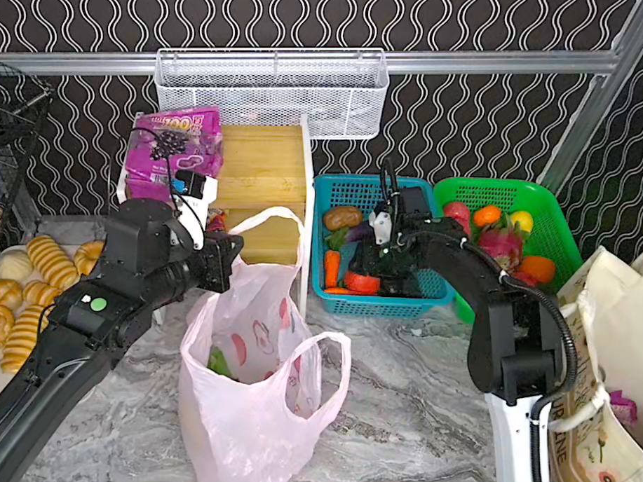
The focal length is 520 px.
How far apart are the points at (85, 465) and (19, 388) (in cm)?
47.0
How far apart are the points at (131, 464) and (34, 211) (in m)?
0.670
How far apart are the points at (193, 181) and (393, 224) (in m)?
0.417
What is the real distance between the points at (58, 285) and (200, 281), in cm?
56.2
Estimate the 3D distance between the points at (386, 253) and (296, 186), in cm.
24.0
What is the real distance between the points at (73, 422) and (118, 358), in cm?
45.8
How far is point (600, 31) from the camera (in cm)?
92.6
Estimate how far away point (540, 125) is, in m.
1.072
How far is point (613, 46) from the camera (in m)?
0.938
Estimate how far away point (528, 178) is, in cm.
118.3
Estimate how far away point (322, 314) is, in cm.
106.7
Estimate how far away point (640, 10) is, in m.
0.877
